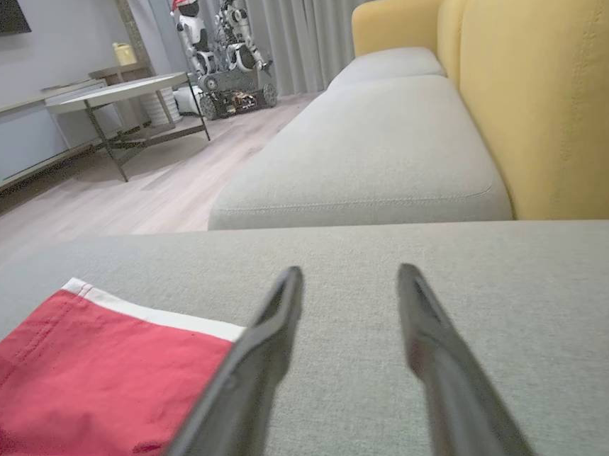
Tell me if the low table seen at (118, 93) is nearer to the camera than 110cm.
nope
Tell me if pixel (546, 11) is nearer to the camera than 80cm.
yep
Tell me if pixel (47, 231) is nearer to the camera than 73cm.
nope
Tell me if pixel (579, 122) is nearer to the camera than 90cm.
yep
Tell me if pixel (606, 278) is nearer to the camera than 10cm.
nope
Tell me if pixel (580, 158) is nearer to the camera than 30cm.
nope
